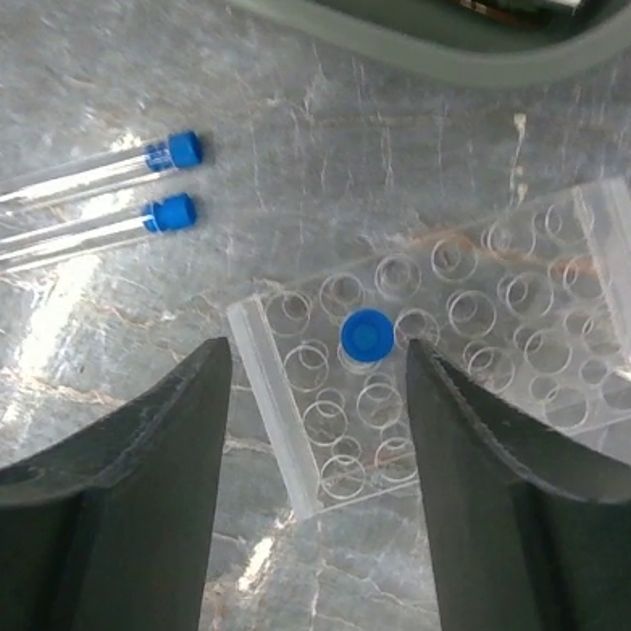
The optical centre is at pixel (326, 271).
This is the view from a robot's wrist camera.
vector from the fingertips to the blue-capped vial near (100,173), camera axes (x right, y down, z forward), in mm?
[-84, -58, 91]

